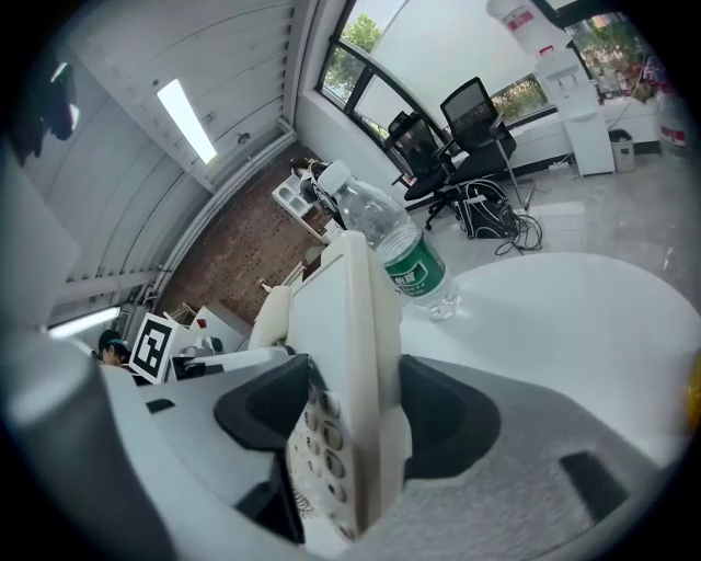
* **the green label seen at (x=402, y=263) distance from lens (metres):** 0.16
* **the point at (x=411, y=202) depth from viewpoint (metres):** 2.51
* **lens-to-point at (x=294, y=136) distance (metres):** 2.50
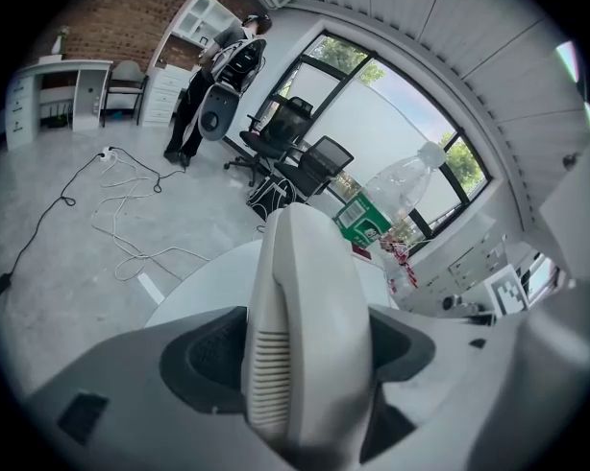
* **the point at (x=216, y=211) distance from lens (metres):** 1.08
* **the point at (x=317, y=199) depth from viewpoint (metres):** 2.00
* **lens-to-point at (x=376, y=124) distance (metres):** 1.54
